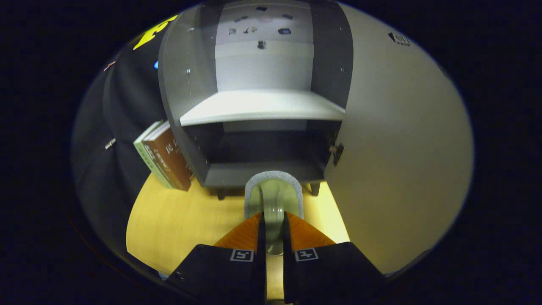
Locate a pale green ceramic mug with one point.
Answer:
(274, 203)

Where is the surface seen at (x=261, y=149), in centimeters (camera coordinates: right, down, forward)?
(-4.0, -2.9, 42.2)

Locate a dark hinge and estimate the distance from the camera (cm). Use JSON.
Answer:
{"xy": [338, 153], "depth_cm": 26.5}

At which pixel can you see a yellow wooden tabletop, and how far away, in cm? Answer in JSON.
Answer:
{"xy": [178, 220], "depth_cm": 31.0}

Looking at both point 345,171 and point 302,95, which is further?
point 302,95

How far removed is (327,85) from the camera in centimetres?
31.2

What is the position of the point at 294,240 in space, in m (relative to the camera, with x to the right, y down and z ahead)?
(0.015, 0.070, 0.085)

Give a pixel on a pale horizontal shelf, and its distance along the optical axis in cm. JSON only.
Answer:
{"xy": [262, 106], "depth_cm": 25.5}

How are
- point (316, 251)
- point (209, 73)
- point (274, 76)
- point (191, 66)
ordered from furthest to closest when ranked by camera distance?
point (274, 76) → point (209, 73) → point (191, 66) → point (316, 251)

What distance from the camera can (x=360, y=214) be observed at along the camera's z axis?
0.187 m

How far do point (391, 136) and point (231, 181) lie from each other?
0.329m

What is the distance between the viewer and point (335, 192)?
0.280 m

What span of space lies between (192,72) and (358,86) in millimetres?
346

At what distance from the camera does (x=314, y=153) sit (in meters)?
0.411

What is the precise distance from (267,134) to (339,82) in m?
0.321

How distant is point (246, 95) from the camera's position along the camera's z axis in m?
0.334

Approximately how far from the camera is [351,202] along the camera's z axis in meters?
0.216

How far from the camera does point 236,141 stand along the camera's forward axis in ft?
1.481

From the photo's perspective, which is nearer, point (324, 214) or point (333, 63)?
point (333, 63)

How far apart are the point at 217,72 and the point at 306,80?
1.051 feet

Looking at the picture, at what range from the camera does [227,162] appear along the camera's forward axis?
0.369m
